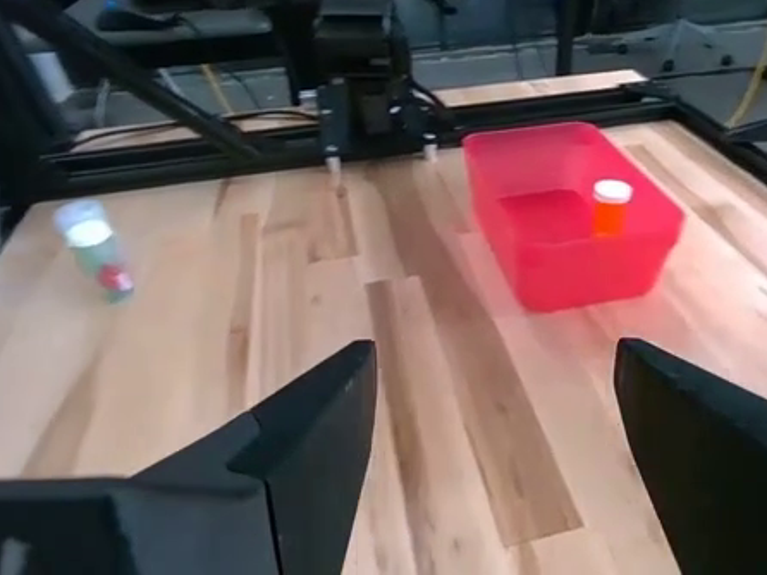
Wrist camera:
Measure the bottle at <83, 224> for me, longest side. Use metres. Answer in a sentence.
The overall length of the bottle at <83, 224> works out to 0.081 metres.

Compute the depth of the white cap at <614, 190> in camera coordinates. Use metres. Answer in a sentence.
The camera's distance to the white cap at <614, 190> comes out to 0.428 metres.

